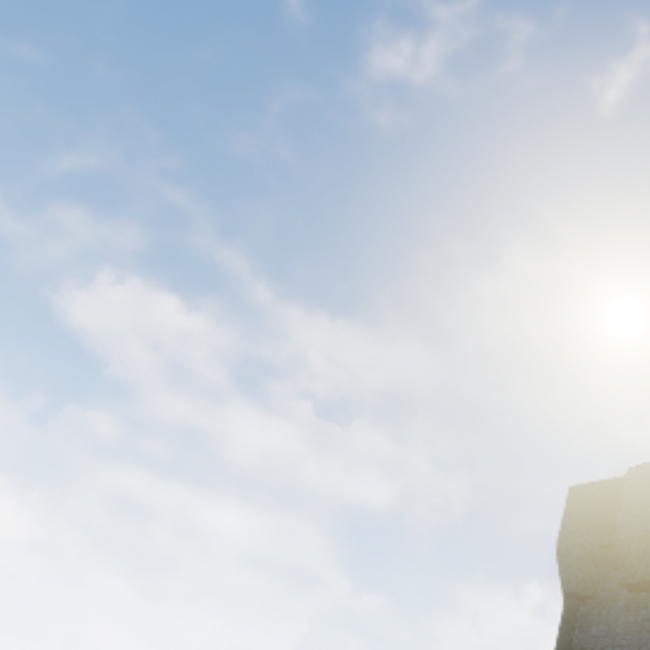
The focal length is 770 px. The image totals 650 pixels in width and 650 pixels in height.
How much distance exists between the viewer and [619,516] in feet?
35.7

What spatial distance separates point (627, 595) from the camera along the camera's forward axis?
10609mm

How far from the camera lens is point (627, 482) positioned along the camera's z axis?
1114cm

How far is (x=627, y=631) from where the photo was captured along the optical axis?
10.2 meters

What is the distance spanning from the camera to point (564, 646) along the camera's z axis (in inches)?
440
